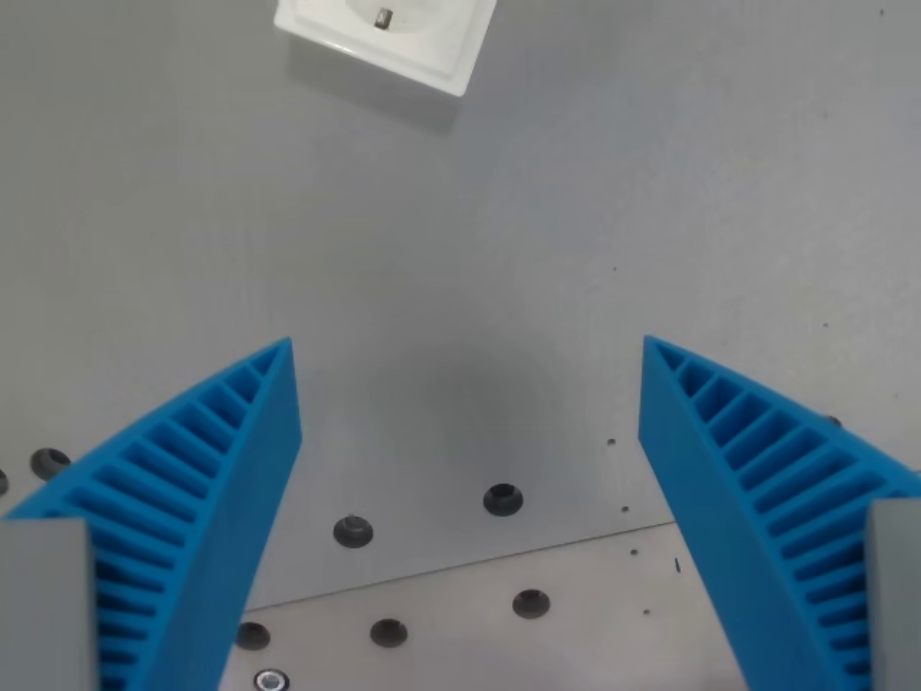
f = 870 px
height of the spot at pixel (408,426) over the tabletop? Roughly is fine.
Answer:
Its height is 0 millimetres.
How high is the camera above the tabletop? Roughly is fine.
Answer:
It's 326 millimetres up.
